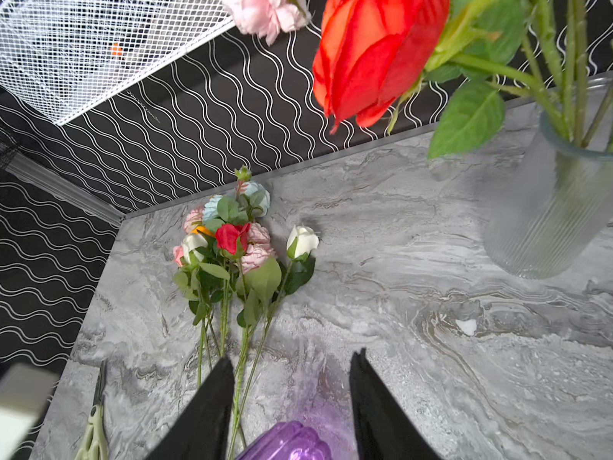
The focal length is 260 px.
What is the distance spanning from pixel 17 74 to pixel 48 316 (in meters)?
0.571

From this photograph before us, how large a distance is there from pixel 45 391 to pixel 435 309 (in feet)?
1.227

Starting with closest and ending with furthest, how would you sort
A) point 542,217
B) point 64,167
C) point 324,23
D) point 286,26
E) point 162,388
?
point 324,23 < point 286,26 < point 542,217 < point 162,388 < point 64,167

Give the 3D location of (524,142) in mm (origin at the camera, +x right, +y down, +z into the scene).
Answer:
(323, -123, 402)

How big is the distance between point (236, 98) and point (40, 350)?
71.5cm

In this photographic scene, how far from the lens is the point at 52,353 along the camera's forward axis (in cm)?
59.7

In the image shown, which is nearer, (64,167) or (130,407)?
(130,407)

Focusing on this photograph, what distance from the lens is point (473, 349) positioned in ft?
1.044

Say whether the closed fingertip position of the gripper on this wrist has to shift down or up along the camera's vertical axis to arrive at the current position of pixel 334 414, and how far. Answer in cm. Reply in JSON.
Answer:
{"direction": "down", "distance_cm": 17.4}

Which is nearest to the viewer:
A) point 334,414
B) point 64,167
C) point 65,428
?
point 334,414

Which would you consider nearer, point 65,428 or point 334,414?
point 334,414

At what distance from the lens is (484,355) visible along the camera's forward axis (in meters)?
0.313

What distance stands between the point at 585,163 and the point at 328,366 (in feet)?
1.074

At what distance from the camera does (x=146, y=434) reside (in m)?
0.421

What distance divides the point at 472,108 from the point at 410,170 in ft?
1.040

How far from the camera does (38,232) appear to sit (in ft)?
1.984

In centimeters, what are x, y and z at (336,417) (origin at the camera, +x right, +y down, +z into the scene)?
(3.7, 22.4, 33.7)

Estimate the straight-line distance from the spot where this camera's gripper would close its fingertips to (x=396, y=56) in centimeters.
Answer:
12.8

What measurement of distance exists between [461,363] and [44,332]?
86.6cm

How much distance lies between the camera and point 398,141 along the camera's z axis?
506 millimetres

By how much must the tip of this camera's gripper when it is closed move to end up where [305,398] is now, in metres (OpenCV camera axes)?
(0.005, 0.168, 0.265)

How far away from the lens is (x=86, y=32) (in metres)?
0.257

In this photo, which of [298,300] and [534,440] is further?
[298,300]

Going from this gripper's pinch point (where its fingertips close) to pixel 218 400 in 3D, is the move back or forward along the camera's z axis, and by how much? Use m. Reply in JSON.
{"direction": "back", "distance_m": 0.021}

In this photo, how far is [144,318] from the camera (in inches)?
21.10

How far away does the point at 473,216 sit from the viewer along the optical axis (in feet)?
1.254

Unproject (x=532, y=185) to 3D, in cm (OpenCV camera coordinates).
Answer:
(20.3, -3.8, 24.5)
